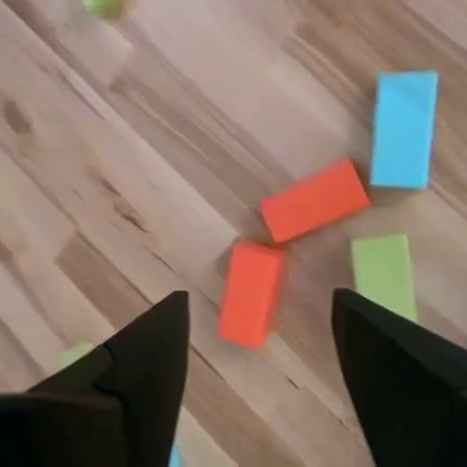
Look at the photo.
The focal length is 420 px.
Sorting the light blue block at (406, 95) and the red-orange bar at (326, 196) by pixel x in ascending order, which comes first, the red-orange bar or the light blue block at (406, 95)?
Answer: the red-orange bar
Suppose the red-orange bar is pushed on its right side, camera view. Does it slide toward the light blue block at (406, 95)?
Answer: no
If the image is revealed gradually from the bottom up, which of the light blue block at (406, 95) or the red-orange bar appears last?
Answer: the light blue block
